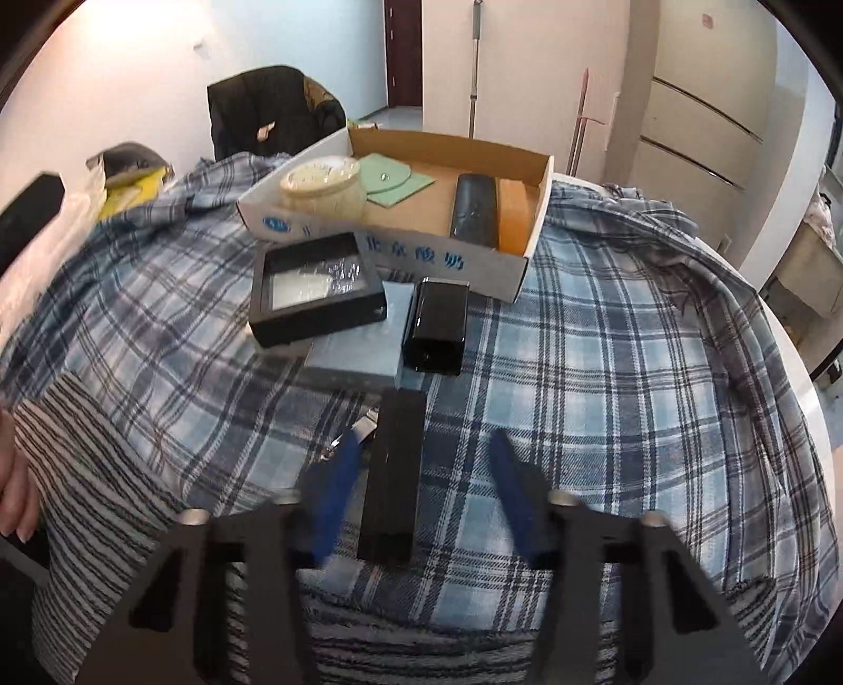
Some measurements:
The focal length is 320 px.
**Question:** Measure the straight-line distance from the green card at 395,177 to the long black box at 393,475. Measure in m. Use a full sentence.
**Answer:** A string stretched from the green card to the long black box at 393,475 would measure 0.289 m.

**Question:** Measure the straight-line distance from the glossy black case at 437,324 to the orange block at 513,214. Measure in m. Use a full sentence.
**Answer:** A string stretched from the glossy black case to the orange block would measure 0.109 m.

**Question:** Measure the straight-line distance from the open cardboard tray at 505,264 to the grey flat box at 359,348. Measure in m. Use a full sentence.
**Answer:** A string stretched from the open cardboard tray to the grey flat box at 359,348 would measure 0.096 m.

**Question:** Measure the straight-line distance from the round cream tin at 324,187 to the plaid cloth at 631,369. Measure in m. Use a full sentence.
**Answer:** A string stretched from the round cream tin to the plaid cloth would measure 0.249 m.

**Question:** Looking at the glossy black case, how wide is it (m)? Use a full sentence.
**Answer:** The glossy black case has a width of 0.029 m.

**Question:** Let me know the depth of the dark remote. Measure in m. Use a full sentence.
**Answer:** Relative to the camera, the dark remote sits at a depth of 0.243 m.

